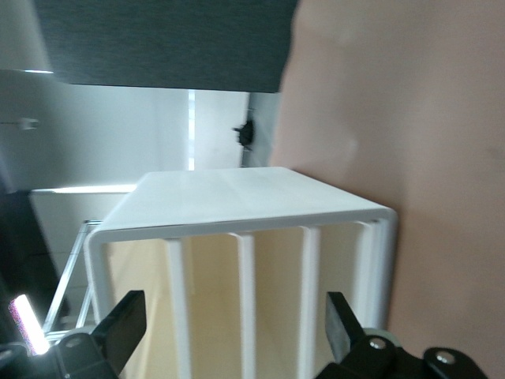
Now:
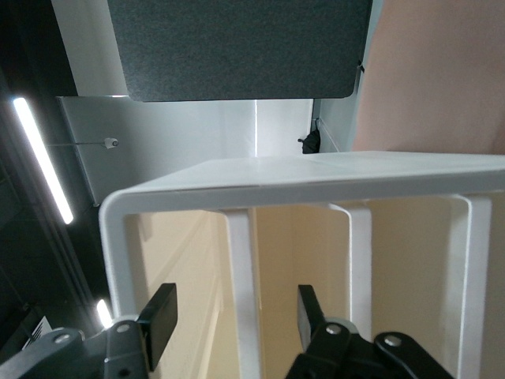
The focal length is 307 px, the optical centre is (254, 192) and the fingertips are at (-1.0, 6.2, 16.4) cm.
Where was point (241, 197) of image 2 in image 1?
[175, 231]
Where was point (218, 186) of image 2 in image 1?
[161, 225]
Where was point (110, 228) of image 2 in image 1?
[92, 253]
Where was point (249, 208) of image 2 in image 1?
[181, 237]
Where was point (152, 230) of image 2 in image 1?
[115, 247]
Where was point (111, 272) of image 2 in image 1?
[93, 287]
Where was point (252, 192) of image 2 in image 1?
[182, 228]
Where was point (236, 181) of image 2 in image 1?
[172, 220]
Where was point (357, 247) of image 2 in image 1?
[245, 260]
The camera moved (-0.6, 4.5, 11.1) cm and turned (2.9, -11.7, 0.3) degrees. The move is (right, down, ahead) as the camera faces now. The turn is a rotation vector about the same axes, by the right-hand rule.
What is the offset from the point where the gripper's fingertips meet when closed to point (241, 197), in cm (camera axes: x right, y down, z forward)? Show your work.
In image 1: (175, 231)
Lens distortion: small
With the camera's turn undone = (175, 231) rotated by (-2.9, 11.7, -0.3) degrees = (239, 246)
Disparity in y = 246 − 197 = 49 px
Pixels from centre = 246 − 192 = 54 px
Depth = (focal length × move down − pixels from centre × move ahead) / disparity = (307 × 4.5 − 54 × 11.1) / 49 = (1381.5 − 599.4) / 49 = 782.1 / 49 = 16.0 cm
Right of the camera = (x − centre x) × depth / focal length = (241 − 254) × 16.0 / 307 = -0.7 cm
Down from the camera = (y − centre y) × depth / focal length = (197 − 192) × 16.0 / 307 = 0.3 cm
From the fingertips = (right, down, depth) − fingertips = (-0.7, 0.3, 16.0) − (-1.0, 6.2, 16.4) = (0.3, -5.9, -0.4) cm
Would closing now pinch that exact spot? no
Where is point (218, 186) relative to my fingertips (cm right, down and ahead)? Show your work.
In image 1: (161, 225)
Lens distortion: small
With the camera's turn undone = (161, 225) rotated by (-2.9, 11.7, -0.3) degrees = (226, 240)
Disparity in y = 240 − 186 = 54 px
Pixels from centre = 240 − 192 = 48 px
Depth = (focal length × move down − pixels from centre × move ahead) / disparity = (307 × 4.5 − 48 × 11.1) / 54 = (1381.5 − 532.8) / 54 = 848.7 / 54 = 15.7 cm
Right of the camera = (x − centre x) × depth / focal length = (218 − 254) × 15.7 / 307 = -1.8 cm
Down from the camera = (y − centre y) × depth / focal length = (186 − 192) × 15.7 / 307 = -0.3 cm
From the fingertips = (right, down, depth) − fingertips = (-1.8, -0.3, 15.7) − (-1.0, 6.2, 16.4) = (-0.8, -6.5, -0.7) cm
Would closing now pinch that exact spot? no
